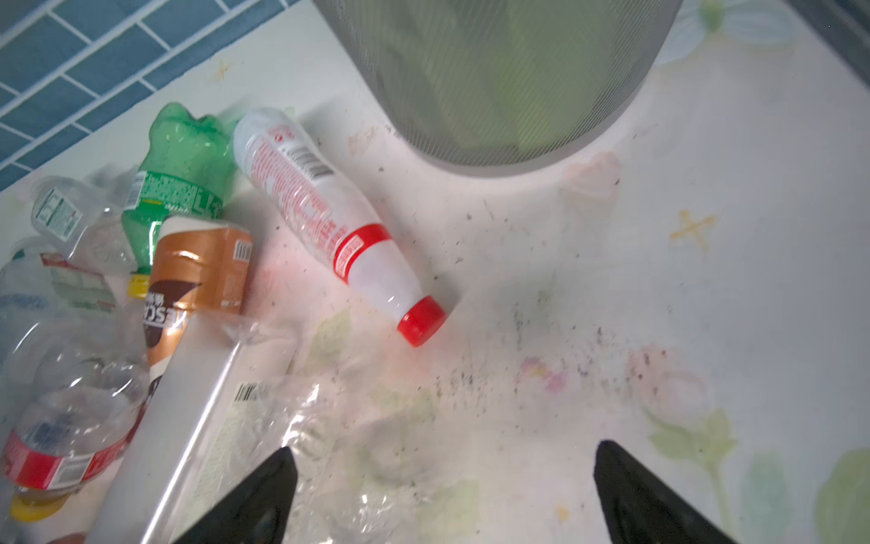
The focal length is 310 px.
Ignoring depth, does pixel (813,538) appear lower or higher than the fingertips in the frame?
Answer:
lower
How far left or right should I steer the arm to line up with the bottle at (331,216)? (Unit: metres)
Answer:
left 0.070 metres
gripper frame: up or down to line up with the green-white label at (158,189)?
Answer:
up
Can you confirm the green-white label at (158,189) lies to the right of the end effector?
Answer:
no
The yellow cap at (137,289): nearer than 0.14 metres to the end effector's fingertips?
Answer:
no
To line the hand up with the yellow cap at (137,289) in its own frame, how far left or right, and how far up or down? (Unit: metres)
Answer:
left 0.248 metres, then down 0.028 metres
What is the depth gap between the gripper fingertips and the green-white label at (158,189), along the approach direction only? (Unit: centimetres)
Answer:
19.5 centimetres
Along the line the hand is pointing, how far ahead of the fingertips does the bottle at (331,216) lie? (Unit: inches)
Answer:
5.3 inches
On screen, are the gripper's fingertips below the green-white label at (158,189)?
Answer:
yes
